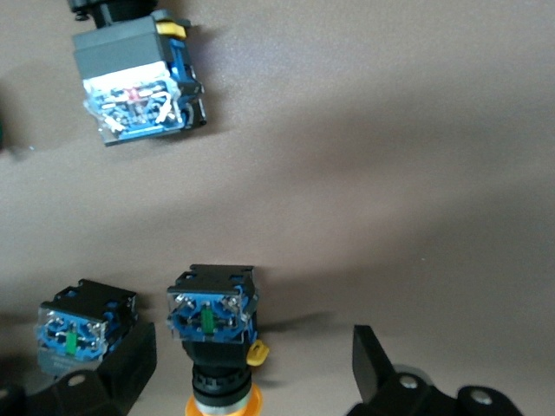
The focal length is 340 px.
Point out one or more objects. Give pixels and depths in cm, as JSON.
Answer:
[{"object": "yellow button", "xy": [217, 342], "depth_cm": 14.4}]

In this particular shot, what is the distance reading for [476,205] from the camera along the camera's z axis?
0.464ft

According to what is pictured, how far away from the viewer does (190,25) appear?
131 millimetres

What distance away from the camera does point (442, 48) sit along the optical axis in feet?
0.415

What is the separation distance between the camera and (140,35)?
0.113 m

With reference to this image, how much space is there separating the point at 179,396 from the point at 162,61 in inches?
7.08

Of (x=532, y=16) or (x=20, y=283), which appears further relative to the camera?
(x=20, y=283)

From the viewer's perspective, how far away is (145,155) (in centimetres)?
15.5

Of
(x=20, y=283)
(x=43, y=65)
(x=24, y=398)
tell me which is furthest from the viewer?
(x=20, y=283)

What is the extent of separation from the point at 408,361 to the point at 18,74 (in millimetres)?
231

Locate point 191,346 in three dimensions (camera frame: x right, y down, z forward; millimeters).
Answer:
(-39, 60, 147)

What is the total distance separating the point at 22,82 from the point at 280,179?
0.417 ft

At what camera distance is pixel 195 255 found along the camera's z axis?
0.166 meters

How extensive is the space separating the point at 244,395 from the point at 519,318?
0.132m

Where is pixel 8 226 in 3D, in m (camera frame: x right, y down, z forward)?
(-0.145, 0.009, 0.177)

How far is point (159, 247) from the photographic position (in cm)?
16.8

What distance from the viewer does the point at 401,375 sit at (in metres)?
0.106
